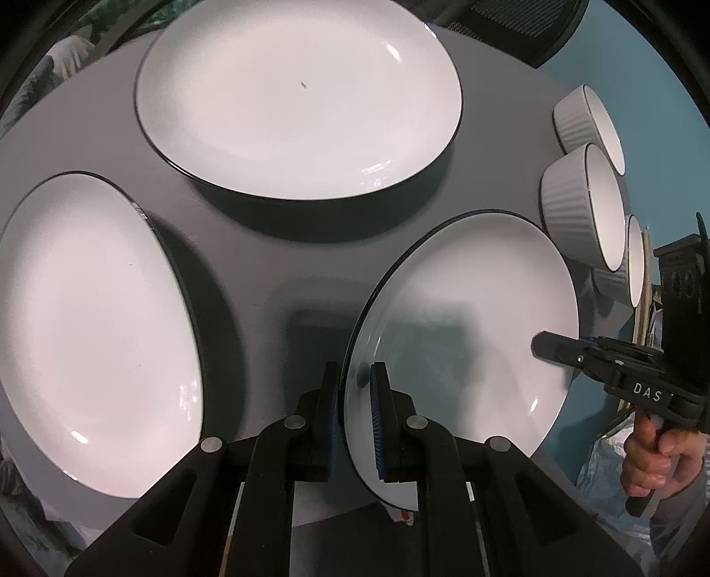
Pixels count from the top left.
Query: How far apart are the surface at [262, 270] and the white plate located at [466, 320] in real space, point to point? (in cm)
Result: 10.8 centimeters
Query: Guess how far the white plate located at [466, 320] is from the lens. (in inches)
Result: 5.4 inches
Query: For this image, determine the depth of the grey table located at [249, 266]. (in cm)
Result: 12.3 centimeters
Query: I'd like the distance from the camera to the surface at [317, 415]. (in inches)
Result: 3.2 inches
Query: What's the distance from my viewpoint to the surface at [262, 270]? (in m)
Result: 0.125 meters
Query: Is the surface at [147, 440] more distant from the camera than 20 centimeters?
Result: No
